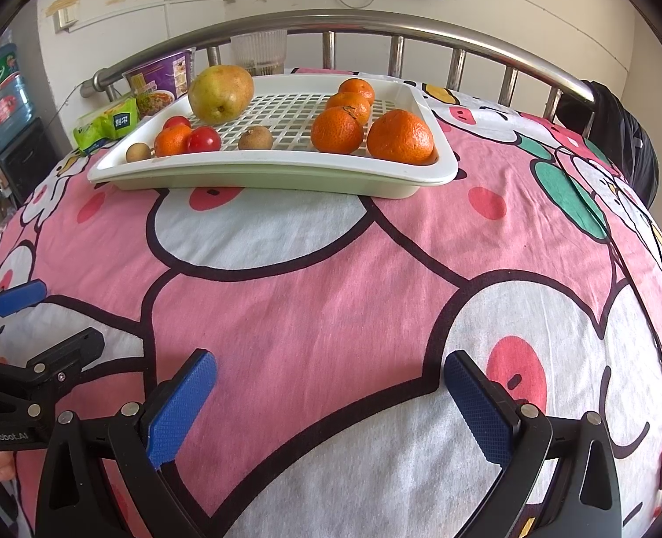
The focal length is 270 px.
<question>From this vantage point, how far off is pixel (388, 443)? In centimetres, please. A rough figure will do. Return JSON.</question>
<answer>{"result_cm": 9}</answer>
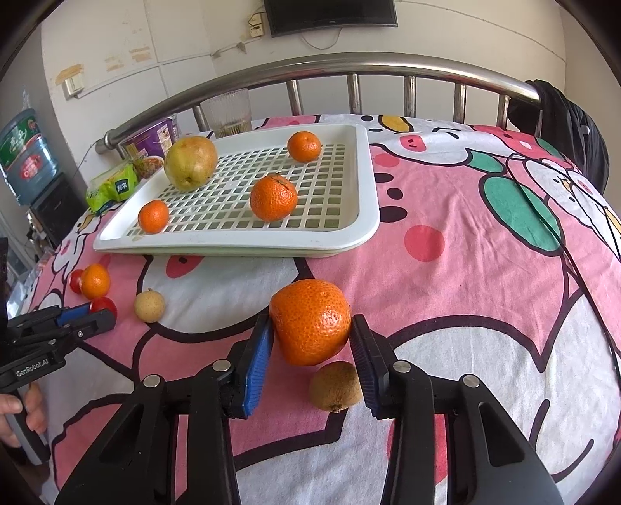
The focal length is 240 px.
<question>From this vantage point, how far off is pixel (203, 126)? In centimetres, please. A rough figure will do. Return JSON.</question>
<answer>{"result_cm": 55}</answer>
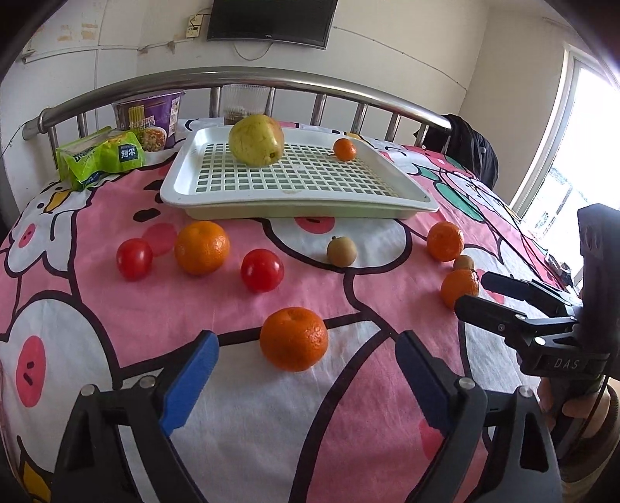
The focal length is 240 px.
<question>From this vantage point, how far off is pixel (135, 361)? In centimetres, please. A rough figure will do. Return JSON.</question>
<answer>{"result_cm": 11}</answer>
